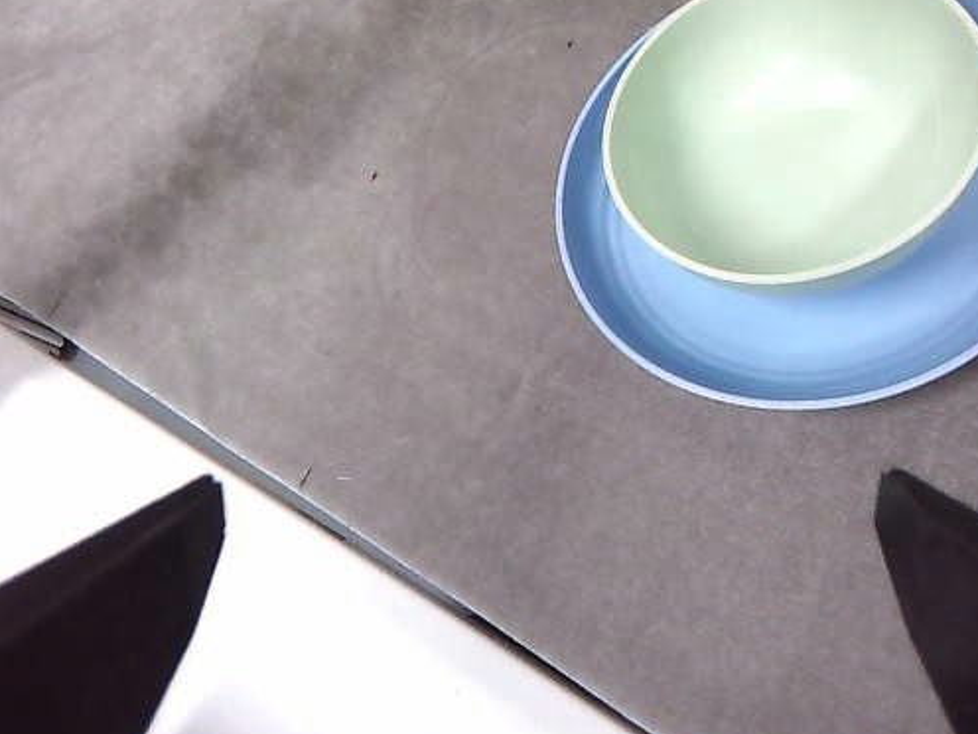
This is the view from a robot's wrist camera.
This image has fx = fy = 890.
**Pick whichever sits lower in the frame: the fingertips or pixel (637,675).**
Pixel (637,675).

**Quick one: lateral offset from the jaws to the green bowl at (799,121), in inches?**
4 inches right.

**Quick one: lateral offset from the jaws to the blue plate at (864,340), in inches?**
5 inches right.

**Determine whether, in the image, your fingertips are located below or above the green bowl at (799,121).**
Below.

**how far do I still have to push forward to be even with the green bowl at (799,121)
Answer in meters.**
0.28 meters.

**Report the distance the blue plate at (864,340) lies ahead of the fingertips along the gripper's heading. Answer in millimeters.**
197 millimeters.

